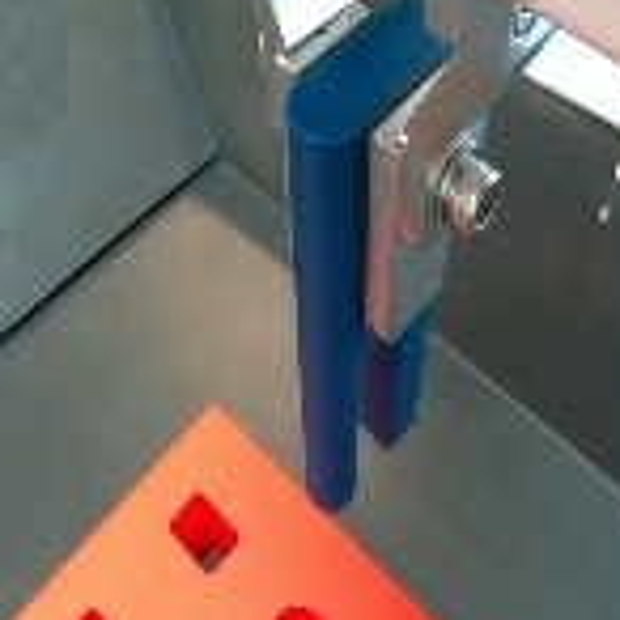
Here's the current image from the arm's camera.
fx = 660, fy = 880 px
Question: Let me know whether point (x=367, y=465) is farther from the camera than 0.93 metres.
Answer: No

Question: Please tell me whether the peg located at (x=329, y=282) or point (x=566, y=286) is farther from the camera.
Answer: It would be point (x=566, y=286).

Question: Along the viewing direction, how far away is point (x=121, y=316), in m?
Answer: That's 0.513 metres.

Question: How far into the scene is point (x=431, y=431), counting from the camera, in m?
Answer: 0.443 metres or so.

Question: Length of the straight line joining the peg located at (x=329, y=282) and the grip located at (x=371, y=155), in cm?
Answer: Roughly 2.4 centimetres in a straight line.

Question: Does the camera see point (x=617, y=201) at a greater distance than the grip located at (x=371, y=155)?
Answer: Yes

